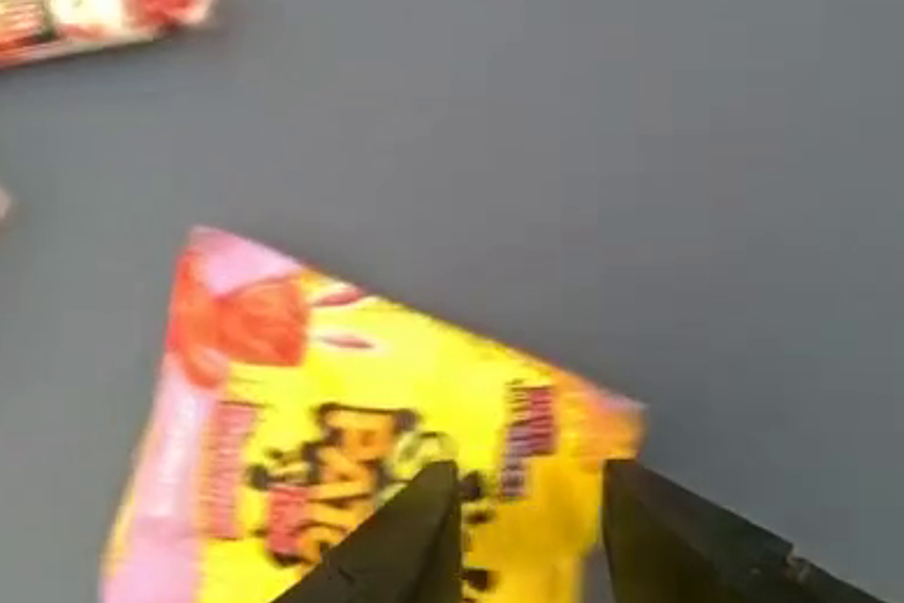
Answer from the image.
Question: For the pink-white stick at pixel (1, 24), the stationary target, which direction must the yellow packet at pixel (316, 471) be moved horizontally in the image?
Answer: Left

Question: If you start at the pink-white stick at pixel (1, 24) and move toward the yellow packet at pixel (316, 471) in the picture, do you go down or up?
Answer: Down

